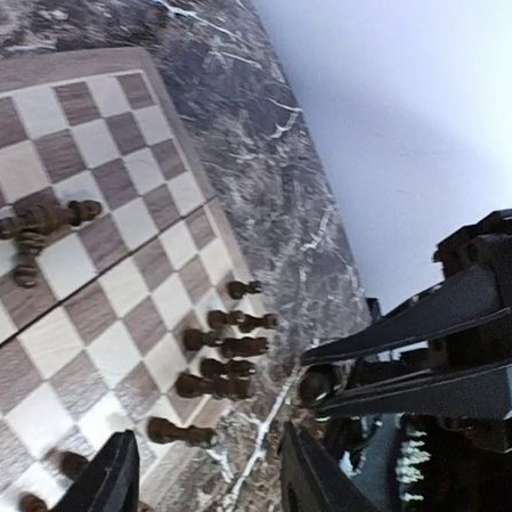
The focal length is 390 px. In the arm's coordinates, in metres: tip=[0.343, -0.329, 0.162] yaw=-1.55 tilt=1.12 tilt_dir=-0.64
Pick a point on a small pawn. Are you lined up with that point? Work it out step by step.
Small pawn: at (245, 370)
Spot straight below the gripper: (14, 410)
Error right in the picture ~ 0.142 m
Error up in the picture ~ 0.027 m
Picture right, in the arm's axes = (cos(yaw), sin(yaw)) = (cos(-1.55), sin(-1.55)) = (0.021, -1.000)
Picture up, in the arm's axes = (-sin(yaw), cos(yaw)) = (1.000, 0.021)
Move = error right * picture right + error up * picture up = 0.142 * (0.021, -1.000) + 0.027 * (1.000, 0.021) = (0.030, -0.141) m
Goal = tip + move = (0.343, -0.329) + (0.030, -0.141) = (0.373, -0.470) m
Length of the move = sqrt(0.030**2 + (-0.141)**2) = 0.144 m
Lined up (within 0.02 m)? 0.144 >= 0.02, so no
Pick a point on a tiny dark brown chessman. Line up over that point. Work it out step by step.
Tiny dark brown chessman: at (161, 431)
Spot straight below the gripper: (14, 410)
Error right in the picture ~ 0.092 m
Error up in the picture ~ -0.012 m
Picture right, in the arm's axes = (cos(yaw), sin(yaw)) = (cos(-1.55), sin(-1.55)) = (0.021, -1.000)
Picture up, in the arm's axes = (-sin(yaw), cos(yaw)) = (1.000, 0.021)
Move = error right * picture right + error up * picture up = 0.092 * (0.021, -1.000) + (-0.012) * (1.000, 0.021) = (-0.010, -0.092) m
Goal = tip + move = (0.343, -0.329) + (-0.010, -0.092) = (0.333, -0.421) m
Length of the move = sqrt((-0.010)**2 + (-0.092)**2) = 0.093 m
Lined up before moving (within 0.02 m)? 0.093 >= 0.02, so no
